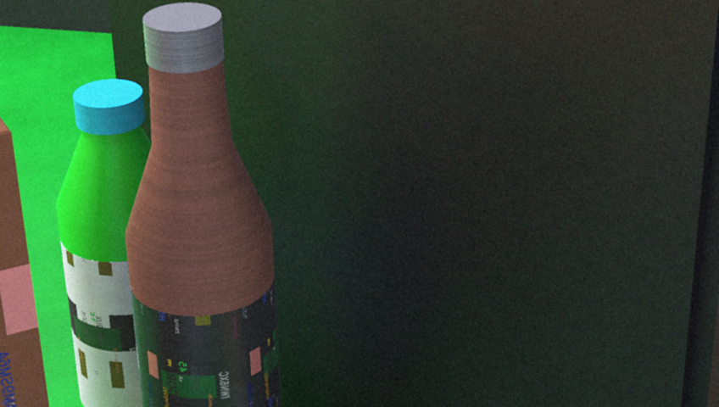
What is the Euclidean distance between the spot at (620,27) and the bottle near (198,233)?
20.0 cm
Distance between the spot at (533,206) and the spot at (376,400) please
16.7 cm
At what distance from the camera does the bottle near (198,233) appear?
61.6 cm
Could you work out the distance between the spot at (520,382) and the spot at (215,253)?
12.9 cm
Guess how far the spot at (209,335) is from the lens.
63.3 cm
If I'm looking through this camera, how far away is the spot at (533,206)?
55.8 cm
Is it the case that the spot at (376,400) is closer to the camera than the spot at (520,382)? Write 1 for yes and 0 for no.
0
Find the depth of the spot at (412,285).
63.9 cm
